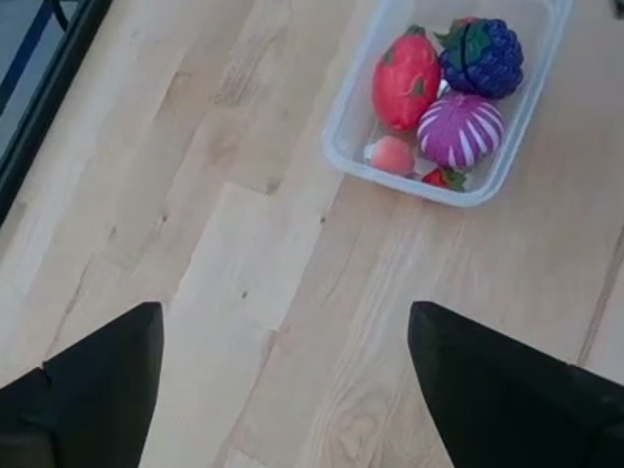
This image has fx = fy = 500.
In which direction and by how much should the end effector translate sideways to align with the dark purple spiky fruit located at (483, 50)? [cm] Reply in plain English. -> To line the gripper up with the dark purple spiky fruit located at (483, 50), it needs to move 14.4 cm right.
Is the red fruit located at (407, 70) less than 60 cm away from the gripper tips or not? Return a boolean. -> true
What's the distance from my viewpoint to the dark purple spiky fruit located at (483, 50)? [cm] Reply in plain English. -> The camera is separated from the dark purple spiky fruit located at (483, 50) by 32.5 cm.
Relative to the hand, does the red strawberry located at (446, 179) fall on the left or right? Reply in plain English. -> Horizontally, the red strawberry located at (446, 179) is offset from the gripper to the right.
